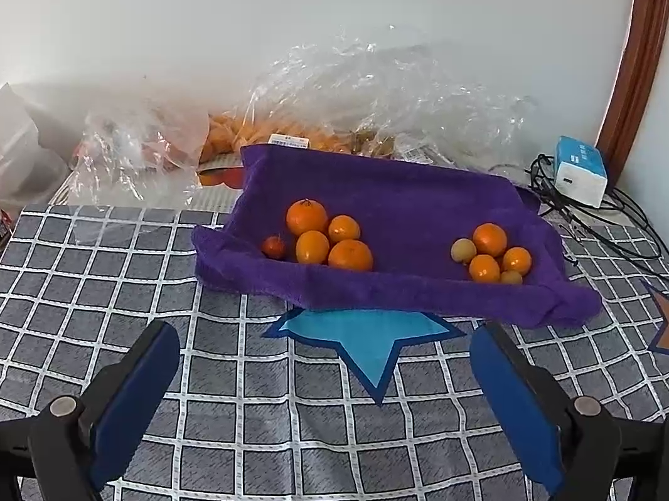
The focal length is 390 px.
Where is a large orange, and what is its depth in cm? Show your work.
Location: (305, 215)
Edge pixels: (286, 221), (326, 212)
Span in pixels = sqrt((326 - 286)^2 + (221 - 212)^2) = 41 px
Real span: about 4.1 cm
Distance from the camera = focal length * real span / span in pixels = 390 * 4.1 / 41 = 39.0 cm
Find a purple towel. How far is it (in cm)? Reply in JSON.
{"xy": [410, 209], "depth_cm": 46.0}
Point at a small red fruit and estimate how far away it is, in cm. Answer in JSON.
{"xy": [273, 246], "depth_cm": 36.4}
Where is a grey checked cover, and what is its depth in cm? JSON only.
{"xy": [267, 481], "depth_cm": 20.7}
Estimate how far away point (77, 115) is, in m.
0.566
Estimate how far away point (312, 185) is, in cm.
47.7
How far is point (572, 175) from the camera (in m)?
0.517
